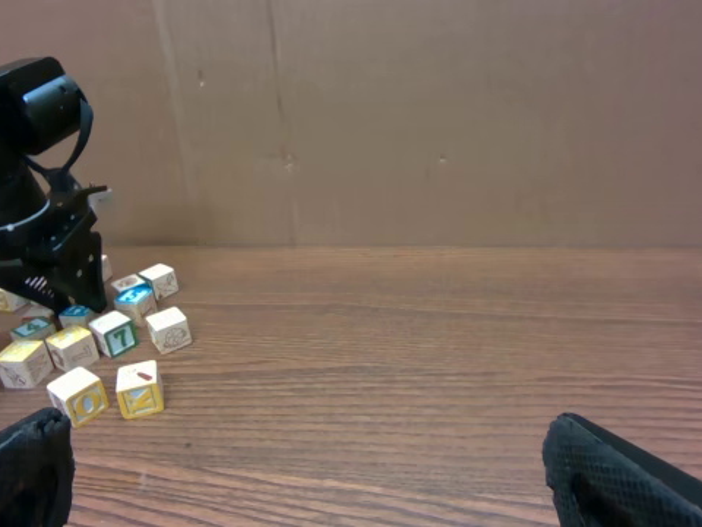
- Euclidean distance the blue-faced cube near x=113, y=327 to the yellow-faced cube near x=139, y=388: 0.102 m
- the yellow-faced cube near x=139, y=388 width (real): 0.034 m
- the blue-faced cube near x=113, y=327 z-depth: 0.441 m
